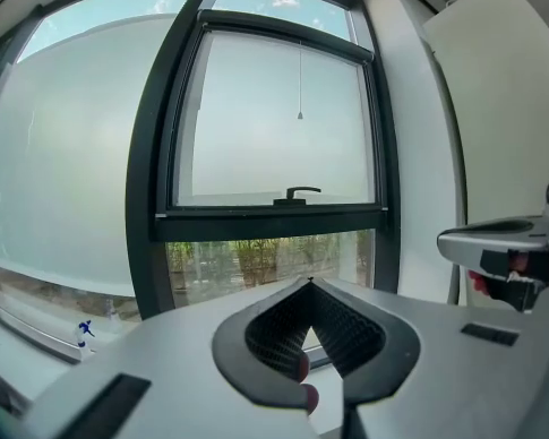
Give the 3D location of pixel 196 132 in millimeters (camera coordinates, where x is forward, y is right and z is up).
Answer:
(544, -283, 292)

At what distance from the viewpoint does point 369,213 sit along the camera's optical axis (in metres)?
0.627

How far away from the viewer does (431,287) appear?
45.6cm

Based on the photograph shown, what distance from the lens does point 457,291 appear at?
0.359 m

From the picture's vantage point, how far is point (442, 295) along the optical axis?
0.410 m

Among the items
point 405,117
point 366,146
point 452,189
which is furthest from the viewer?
point 366,146

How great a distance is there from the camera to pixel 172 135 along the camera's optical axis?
0.471 meters

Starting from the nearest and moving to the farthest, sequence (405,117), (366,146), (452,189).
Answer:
(452,189) < (405,117) < (366,146)

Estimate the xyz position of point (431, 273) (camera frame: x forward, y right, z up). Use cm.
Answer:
(46.1, 56.3, -22.1)

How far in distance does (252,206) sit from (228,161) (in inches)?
7.31

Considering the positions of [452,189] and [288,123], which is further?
[288,123]

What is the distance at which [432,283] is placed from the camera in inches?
17.87

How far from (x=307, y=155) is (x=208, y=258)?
0.531m

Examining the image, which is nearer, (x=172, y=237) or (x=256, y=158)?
(x=172, y=237)

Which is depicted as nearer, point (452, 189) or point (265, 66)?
point (452, 189)

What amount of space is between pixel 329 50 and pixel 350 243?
92.0 centimetres

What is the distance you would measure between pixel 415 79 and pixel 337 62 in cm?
41.4

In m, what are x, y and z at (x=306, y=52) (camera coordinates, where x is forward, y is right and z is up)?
(0.586, 0.115, 0.796)

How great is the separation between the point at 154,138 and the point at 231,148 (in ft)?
0.812

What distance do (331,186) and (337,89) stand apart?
1.581 ft

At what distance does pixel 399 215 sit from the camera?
60.4 centimetres

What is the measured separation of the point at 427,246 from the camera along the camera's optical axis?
0.481 metres

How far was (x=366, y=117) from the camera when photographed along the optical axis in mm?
639
